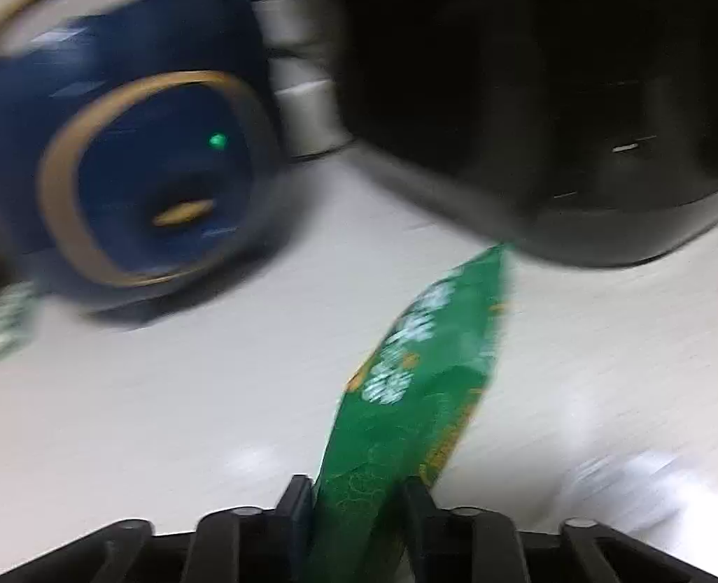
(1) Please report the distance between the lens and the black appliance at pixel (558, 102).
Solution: Approx. 8.0 in
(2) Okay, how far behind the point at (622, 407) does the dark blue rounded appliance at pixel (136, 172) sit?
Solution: Approx. 1.7 in
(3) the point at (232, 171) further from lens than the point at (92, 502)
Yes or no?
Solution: Yes
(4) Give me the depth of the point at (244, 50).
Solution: Approx. 10.7 in
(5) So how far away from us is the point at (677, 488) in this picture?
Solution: Approx. 6.1 in
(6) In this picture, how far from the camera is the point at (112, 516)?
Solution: Approx. 7.9 in
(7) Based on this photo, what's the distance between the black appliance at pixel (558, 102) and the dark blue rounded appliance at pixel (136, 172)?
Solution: Approx. 7.7 in
